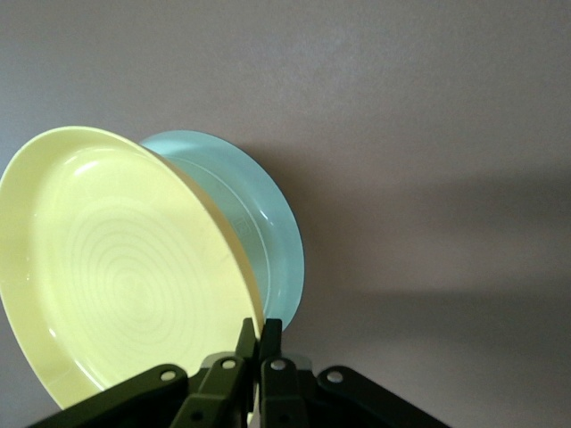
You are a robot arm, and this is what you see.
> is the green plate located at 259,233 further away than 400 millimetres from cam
No
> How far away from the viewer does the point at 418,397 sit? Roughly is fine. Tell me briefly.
229 millimetres.
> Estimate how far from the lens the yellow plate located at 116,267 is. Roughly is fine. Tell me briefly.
Roughly 196 millimetres.
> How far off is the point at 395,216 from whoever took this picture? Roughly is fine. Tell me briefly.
About 205 millimetres.
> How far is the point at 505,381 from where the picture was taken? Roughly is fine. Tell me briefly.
I'd estimate 206 millimetres.
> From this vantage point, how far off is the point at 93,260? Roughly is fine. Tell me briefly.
It's roughly 202 millimetres from the lens.
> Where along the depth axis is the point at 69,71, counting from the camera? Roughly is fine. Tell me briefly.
Approximately 269 millimetres.
